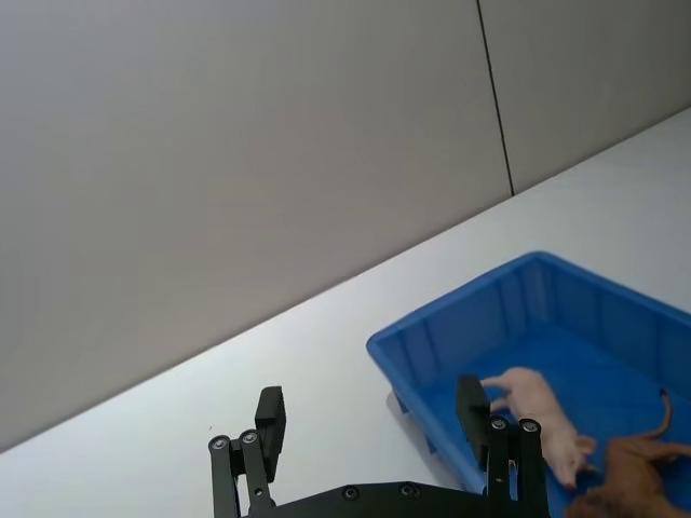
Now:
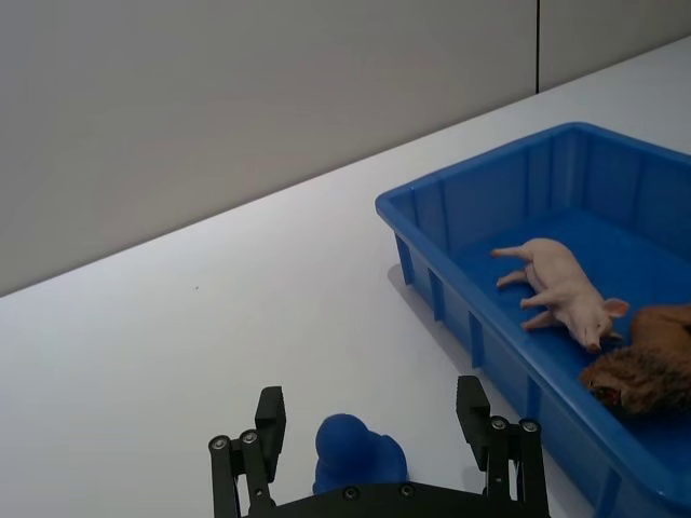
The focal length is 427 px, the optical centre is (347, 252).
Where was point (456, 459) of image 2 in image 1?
out of view
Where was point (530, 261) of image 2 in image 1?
[510, 392]
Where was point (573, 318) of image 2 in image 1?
[551, 456]
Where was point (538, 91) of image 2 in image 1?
[513, 192]
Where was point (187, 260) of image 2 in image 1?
[201, 390]
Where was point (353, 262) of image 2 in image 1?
[354, 389]
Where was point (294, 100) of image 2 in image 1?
[291, 230]
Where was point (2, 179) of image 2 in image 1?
[34, 328]
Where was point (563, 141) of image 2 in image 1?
[529, 270]
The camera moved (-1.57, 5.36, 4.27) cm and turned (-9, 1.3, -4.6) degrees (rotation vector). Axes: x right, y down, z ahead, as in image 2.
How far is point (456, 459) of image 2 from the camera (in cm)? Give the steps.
Same point in image 1: out of view, so can't triangulate
Depth by eye ≈ 21.4 cm
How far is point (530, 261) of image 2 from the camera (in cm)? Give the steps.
Same point in image 1: (510, 392)
Lens distortion: small
Corrected for the turn = (510, 392) rotated by (9, -1.3, 4.6) degrees = (484, 332)
Disparity in y = 332 - 261 = 71 px
Pixels from centre = 332 - 252 = 80 px
Depth = (focal length * move down - pixels from centre * move ahead) / disparity = (427 * 5.36 - 80 * 4.27) / 71 = (2288.72 - 341.6) / 71 = 1947.12 / 71 = 27.4 cm
